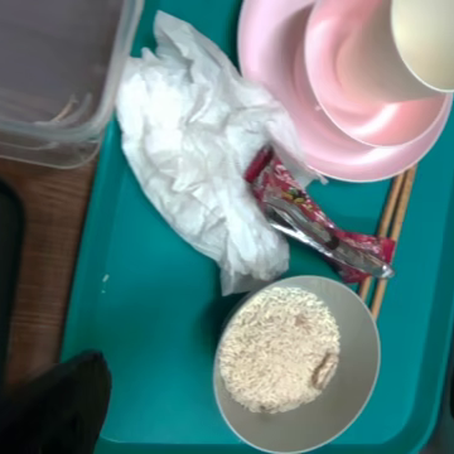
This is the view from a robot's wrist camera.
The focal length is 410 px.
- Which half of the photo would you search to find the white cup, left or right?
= right
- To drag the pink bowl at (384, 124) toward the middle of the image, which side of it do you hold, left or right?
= left
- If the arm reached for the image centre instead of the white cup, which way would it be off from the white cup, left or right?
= left
